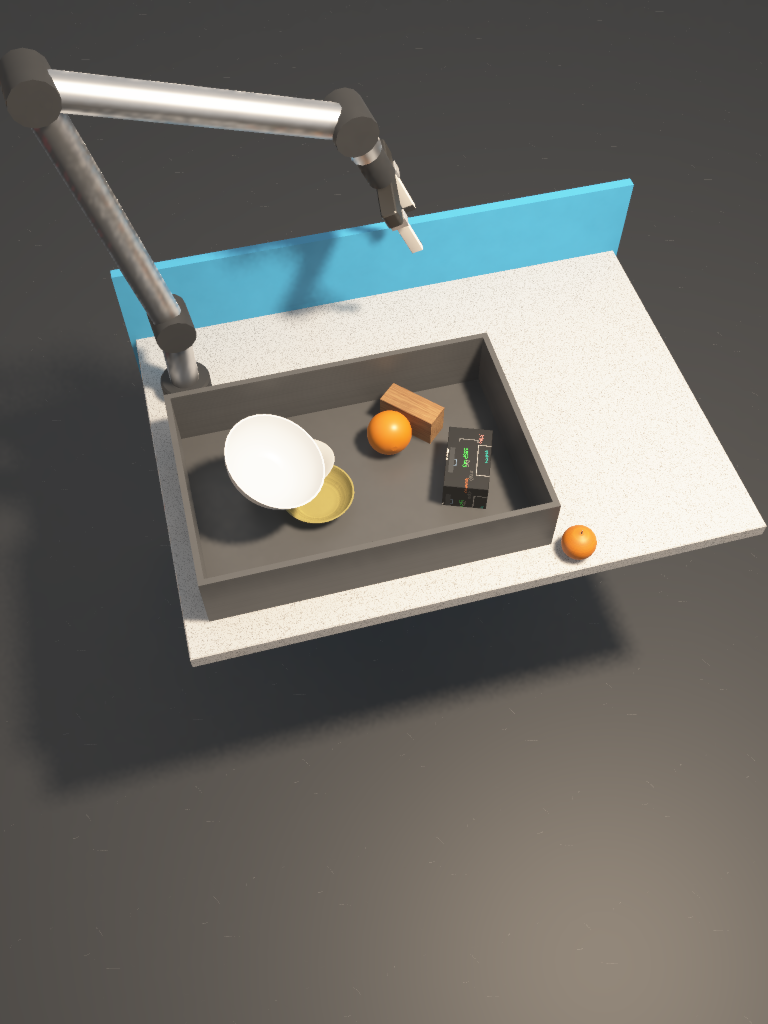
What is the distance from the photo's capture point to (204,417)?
6.103 ft

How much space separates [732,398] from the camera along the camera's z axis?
2854mm

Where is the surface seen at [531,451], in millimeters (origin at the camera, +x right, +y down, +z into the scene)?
(251, -103, 1730)

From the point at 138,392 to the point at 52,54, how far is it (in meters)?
1.718

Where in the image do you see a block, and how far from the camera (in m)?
[415, 411], 1.852 m

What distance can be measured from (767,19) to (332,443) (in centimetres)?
309.3

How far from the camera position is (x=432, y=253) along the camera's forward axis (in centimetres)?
205.0

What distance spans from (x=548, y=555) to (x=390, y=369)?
17.83 inches

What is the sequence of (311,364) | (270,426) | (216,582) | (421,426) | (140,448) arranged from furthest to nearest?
(140,448)
(311,364)
(421,426)
(270,426)
(216,582)

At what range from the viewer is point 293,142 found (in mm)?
3484

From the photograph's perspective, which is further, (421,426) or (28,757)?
(28,757)

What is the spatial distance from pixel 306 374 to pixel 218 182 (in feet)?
5.896

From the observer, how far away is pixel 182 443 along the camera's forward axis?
1887 mm

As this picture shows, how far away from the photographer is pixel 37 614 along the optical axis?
2.479 meters

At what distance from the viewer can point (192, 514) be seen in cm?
168.4

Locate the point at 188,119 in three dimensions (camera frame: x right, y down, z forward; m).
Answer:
(-0.281, -0.564, 1.462)

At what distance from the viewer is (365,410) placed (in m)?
1.930

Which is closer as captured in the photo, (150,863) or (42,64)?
(42,64)
